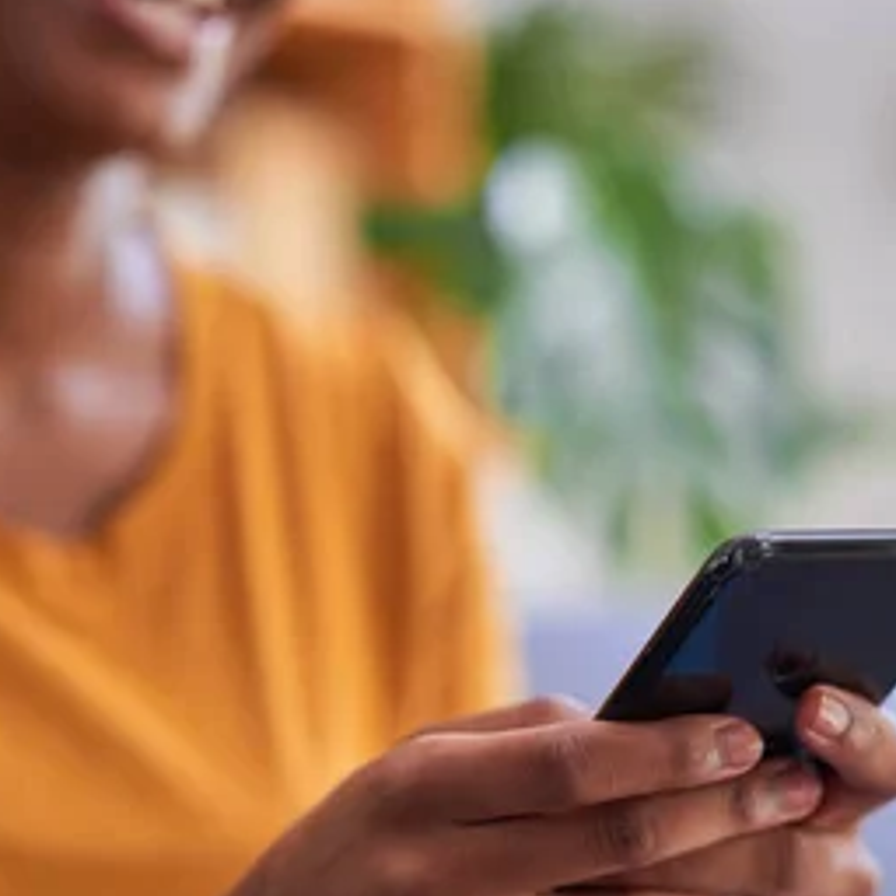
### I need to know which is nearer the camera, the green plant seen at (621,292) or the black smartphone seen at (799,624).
The black smartphone.

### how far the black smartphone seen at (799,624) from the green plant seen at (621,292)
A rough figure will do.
133 centimetres.

